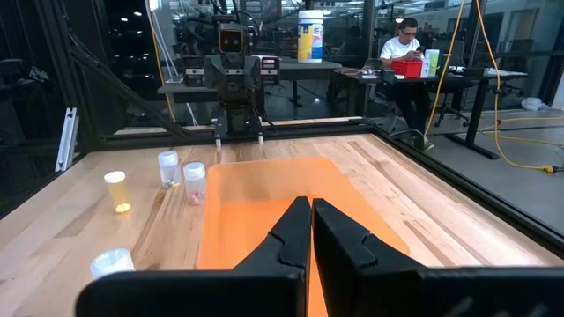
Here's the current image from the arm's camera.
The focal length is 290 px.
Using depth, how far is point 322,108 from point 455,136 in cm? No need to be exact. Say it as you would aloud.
One hundred forty-eight centimetres.

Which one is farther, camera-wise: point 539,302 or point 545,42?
Point 545,42.

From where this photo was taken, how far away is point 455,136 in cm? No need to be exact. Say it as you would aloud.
Three hundred ten centimetres.

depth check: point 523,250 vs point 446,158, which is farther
Point 446,158.

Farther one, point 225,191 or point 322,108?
Point 322,108.

